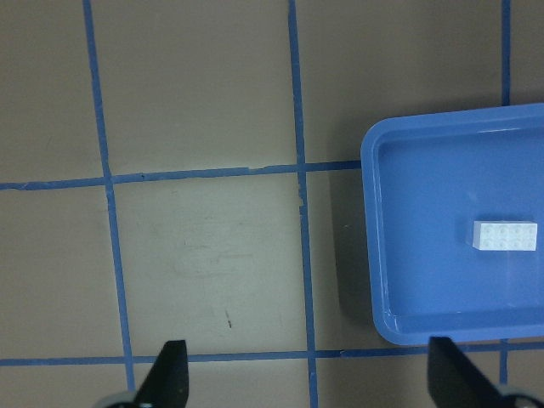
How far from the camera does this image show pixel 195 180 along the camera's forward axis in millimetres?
491

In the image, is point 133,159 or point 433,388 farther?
point 133,159

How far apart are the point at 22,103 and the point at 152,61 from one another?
0.574ft

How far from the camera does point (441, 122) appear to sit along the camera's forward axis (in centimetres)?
43.5

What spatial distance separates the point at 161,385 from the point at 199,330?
42.1cm

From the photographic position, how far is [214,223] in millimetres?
496

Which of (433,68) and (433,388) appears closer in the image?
(433,388)

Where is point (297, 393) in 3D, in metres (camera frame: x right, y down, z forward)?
(0.028, 0.251, 0.517)

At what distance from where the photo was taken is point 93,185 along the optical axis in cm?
49.9

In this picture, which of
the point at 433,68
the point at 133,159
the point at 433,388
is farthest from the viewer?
the point at 133,159

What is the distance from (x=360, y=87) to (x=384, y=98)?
0.102ft

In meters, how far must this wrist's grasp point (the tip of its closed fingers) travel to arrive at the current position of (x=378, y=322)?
0.33

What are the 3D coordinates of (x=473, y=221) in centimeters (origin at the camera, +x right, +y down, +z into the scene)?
(24.1, 2.2, 47.7)

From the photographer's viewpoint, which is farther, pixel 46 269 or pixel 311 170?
pixel 46 269

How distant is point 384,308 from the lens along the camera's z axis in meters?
0.49

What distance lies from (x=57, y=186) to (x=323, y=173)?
33.8 cm

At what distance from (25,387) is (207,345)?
0.27 meters

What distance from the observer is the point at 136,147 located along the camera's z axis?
490mm

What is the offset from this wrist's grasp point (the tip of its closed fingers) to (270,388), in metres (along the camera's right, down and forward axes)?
(-0.018, 0.185, 0.358)

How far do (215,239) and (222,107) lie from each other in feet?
0.54

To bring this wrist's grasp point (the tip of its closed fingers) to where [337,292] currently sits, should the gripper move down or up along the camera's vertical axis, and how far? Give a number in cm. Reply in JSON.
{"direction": "down", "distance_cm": 5.5}

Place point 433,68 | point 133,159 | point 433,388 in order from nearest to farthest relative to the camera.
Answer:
point 433,388, point 433,68, point 133,159

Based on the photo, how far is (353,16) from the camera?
457mm

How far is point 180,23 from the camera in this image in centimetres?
46.9

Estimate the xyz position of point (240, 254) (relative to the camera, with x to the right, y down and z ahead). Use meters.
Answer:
(-0.045, 0.065, 0.499)

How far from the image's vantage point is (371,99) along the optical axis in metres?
0.47

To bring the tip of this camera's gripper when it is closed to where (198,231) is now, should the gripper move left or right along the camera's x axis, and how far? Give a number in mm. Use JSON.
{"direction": "left", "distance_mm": 110}
